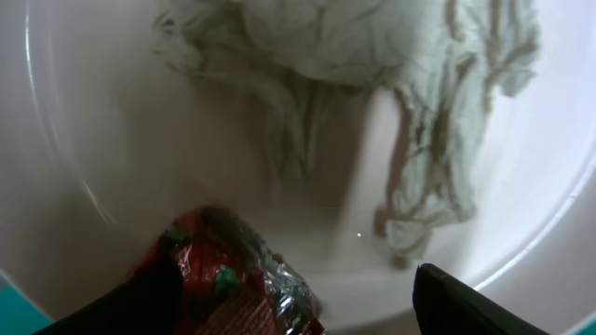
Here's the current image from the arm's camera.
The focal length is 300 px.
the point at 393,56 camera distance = 0.077 meters.
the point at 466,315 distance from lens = 0.067 meters.
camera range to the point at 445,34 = 0.075 meters.
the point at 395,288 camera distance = 0.101 meters.
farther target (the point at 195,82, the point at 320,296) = The point at 320,296.
